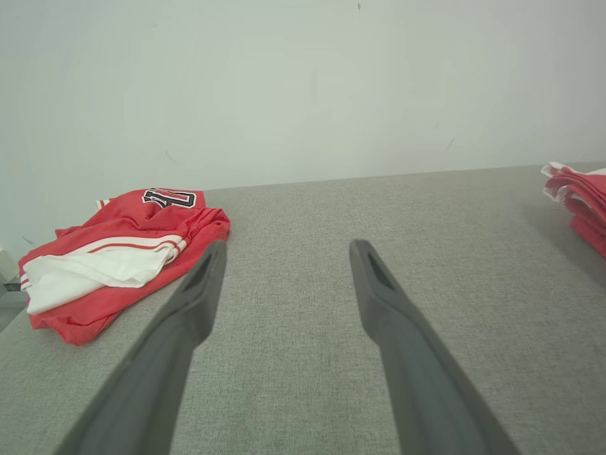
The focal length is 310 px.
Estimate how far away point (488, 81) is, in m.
0.547
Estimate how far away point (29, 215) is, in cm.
73.8
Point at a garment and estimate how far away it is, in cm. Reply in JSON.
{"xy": [114, 258], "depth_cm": 29.4}
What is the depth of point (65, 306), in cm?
26.9
